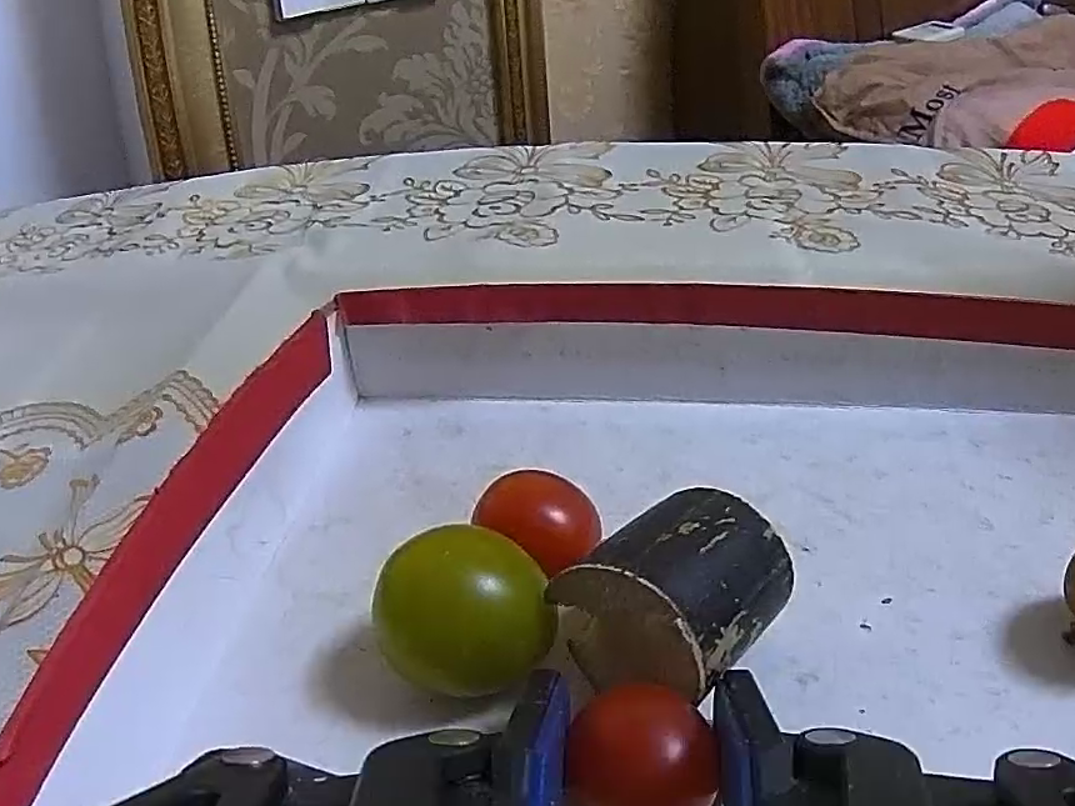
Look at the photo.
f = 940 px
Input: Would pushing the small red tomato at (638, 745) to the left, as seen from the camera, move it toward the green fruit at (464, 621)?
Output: Yes.
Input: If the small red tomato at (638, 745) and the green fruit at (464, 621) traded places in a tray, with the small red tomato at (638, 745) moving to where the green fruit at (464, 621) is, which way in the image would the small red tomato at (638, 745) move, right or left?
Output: Left.
